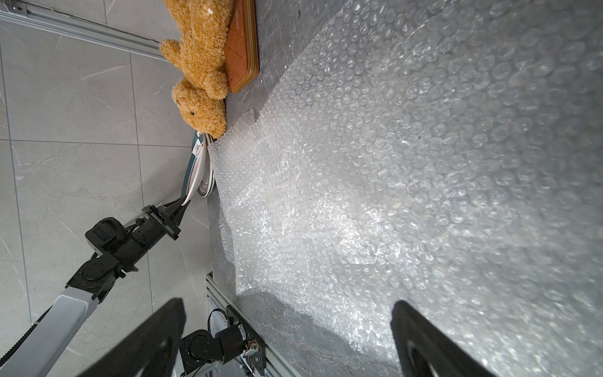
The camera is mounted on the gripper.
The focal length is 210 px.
Query: Are the parallel jaws to the left of the bubble wrap at pixel (409, 179)?
[a] No
[b] Yes
Result: [b]
Query: hey, is the gripper to the right of the brown zip wallet at pixel (241, 40) right now?
[a] Yes
[b] No
Result: [a]
Query: Please say whether the brown teddy bear at pixel (202, 17) appears left or right of the bubble wrap at pixel (409, 179) in the photo.
[a] left
[b] right
Result: [a]
Query: Assuming the bubble wrap at pixel (409, 179) stays put, should the brown zip wallet at pixel (241, 40) be carried down or up in the picture to reach it?
[a] up
[b] down
Result: [b]
Query: With the brown zip wallet at pixel (241, 40) as the destination, does the bubble wrap at pixel (409, 179) travel closer to the camera or farther from the camera?
[a] closer
[b] farther
Result: [b]
Query: in terms of distance from the camera, is the brown teddy bear at pixel (202, 17) farther or closer than the bubble wrap at pixel (409, 179)?
[a] farther
[b] closer
Result: [a]
